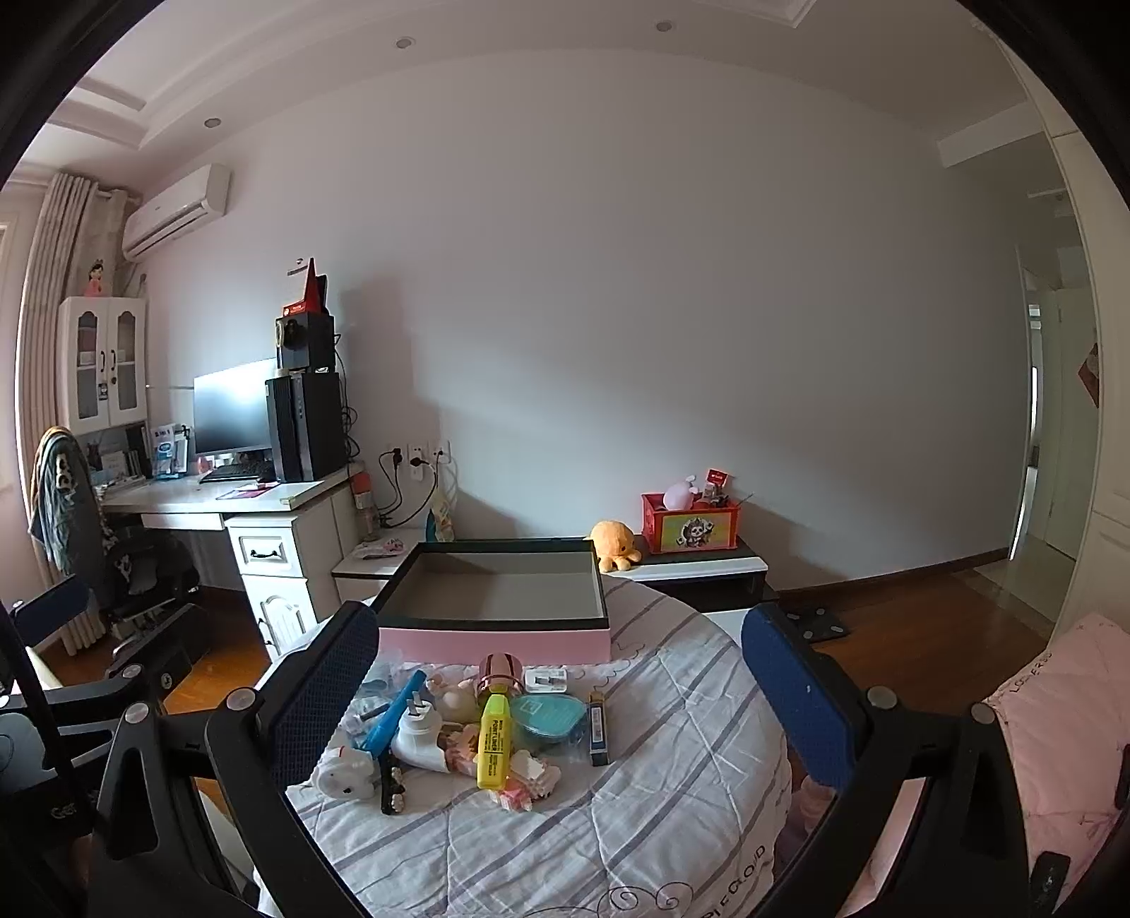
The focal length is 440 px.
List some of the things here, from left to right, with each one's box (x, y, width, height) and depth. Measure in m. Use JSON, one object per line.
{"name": "computer monitor", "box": [193, 358, 84, 97], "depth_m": 1.425}
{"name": "black computer tower", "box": [266, 374, 38, 108], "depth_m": 1.258}
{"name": "small black box", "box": [275, 312, 60, 59], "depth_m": 1.263}
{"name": "black computer tower", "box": [290, 371, 57, 110], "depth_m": 1.330}
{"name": "white animal figurine", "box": [311, 729, 65, 71], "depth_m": 0.250}
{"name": "pink black box", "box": [372, 539, 239, 125], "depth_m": 0.591}
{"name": "white animal figurine", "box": [427, 673, 54, 52], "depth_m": 0.356}
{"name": "yellow highlighter", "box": [477, 693, 33, 98], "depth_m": 0.301}
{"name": "teal plastic container", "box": [510, 693, 76, 58], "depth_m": 0.337}
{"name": "white power adapter", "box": [523, 667, 45, 27], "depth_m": 0.381}
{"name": "orange plush toy", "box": [588, 520, 54, 53], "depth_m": 1.400}
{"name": "red cardboard box", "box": [642, 494, 98, 60], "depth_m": 1.473}

